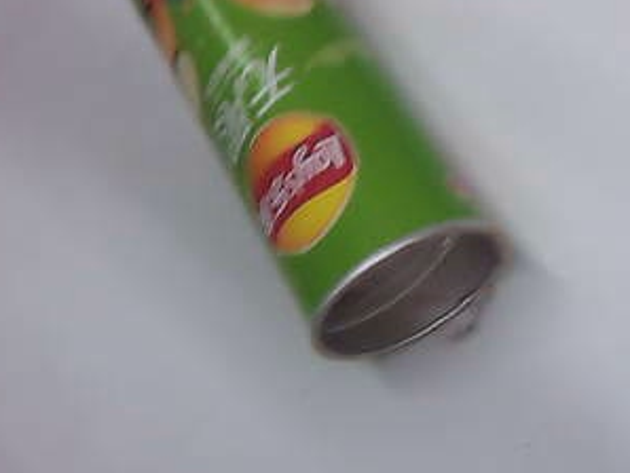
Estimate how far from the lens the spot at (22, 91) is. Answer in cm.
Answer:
About 45.4 centimetres from the camera.
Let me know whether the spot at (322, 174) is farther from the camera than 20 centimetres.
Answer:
Yep.
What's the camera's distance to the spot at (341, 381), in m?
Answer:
Close to 0.342 metres.
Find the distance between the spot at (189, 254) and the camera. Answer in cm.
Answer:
Looks like 38.7 centimetres.
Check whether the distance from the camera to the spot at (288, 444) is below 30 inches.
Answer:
Yep.
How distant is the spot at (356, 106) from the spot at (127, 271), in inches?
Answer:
roughly 5.6 inches
